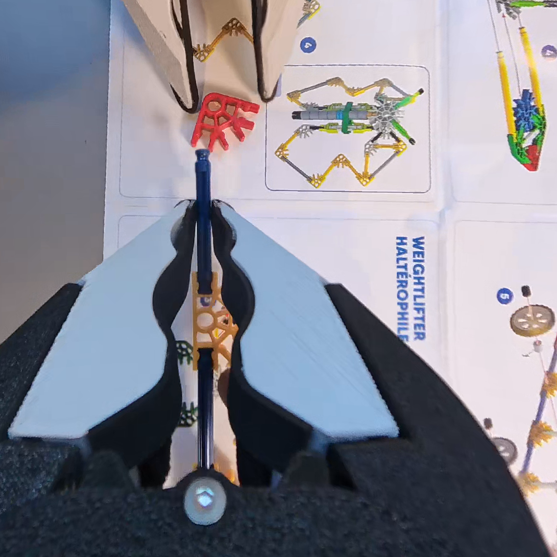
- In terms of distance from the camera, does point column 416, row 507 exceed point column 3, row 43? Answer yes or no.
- no
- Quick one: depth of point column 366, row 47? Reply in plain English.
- The range from the camera to point column 366, row 47 is 7 inches.
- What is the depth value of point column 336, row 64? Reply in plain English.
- The picture puts point column 336, row 64 at a depth of 7 inches.
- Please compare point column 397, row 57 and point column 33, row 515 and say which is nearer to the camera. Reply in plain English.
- Depth-wise, of point column 397, row 57 and point column 33, row 515, the nearer is point column 33, row 515.
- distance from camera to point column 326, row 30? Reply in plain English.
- Point column 326, row 30 appears at a camera distance of 7 inches.
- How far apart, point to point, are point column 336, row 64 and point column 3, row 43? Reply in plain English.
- Taking depth into account, point column 336, row 64 and point column 3, row 43 are 6 inches apart.
